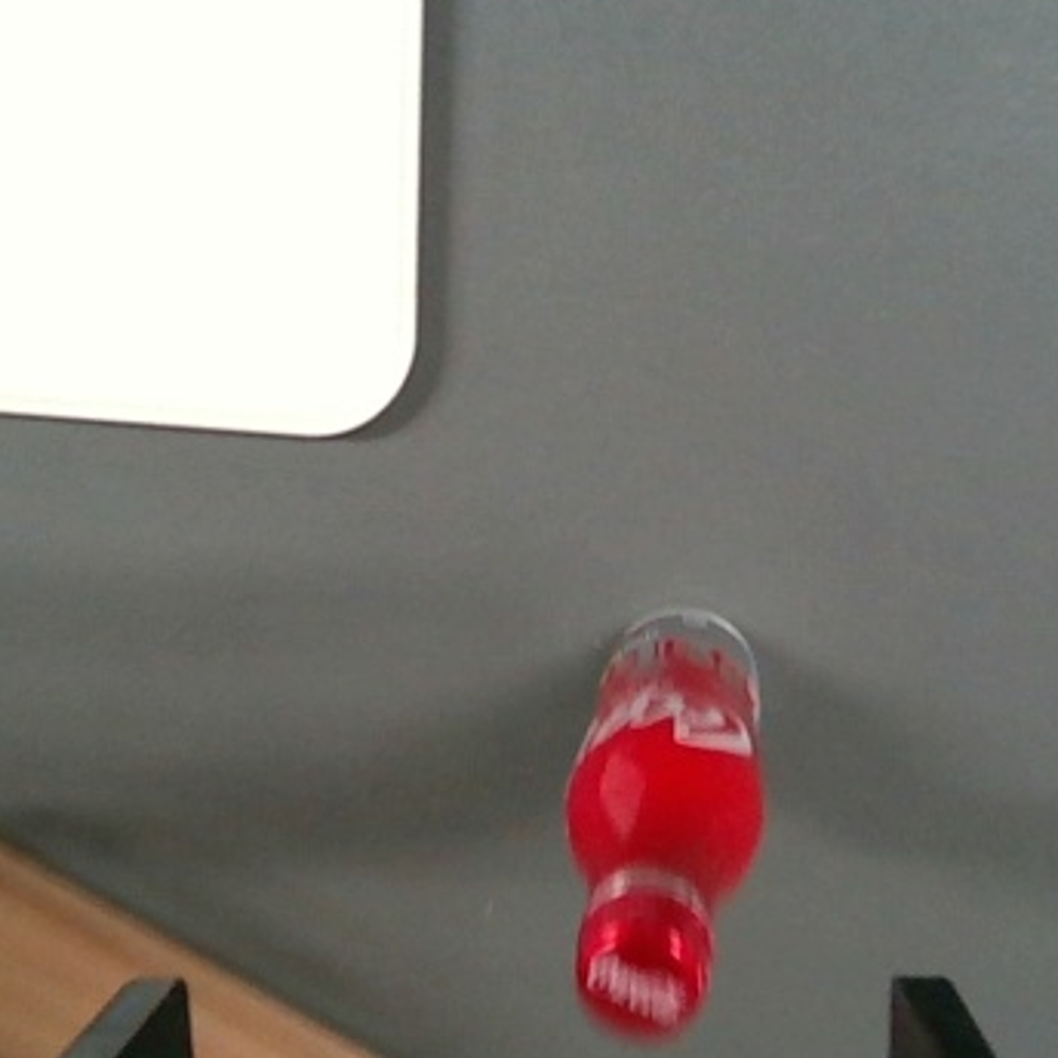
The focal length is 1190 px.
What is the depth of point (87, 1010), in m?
0.403
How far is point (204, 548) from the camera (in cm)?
41.1
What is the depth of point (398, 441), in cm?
39.6
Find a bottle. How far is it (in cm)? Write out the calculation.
Location: (665, 791)
Endpoints: (570, 824), (761, 824)
Apparent span = 761 - 570 = 191 px
Physical span ≈ 4.8 cm
Depth = focal length * physical span / apparent span = 1190 * 4.8 / 191 = 29.9 cm
